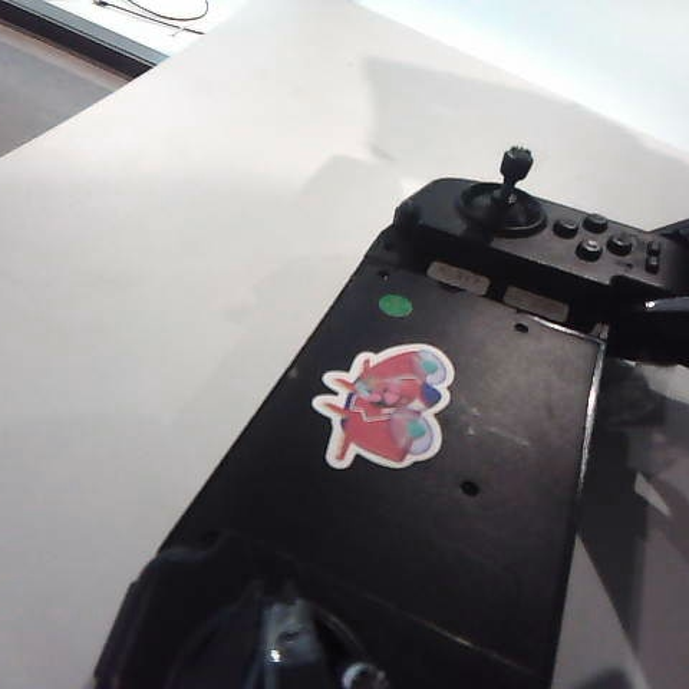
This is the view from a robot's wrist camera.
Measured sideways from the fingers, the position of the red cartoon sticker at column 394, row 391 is 2.4 cm to the right.
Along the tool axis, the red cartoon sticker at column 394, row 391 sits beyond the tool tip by 7.9 cm.
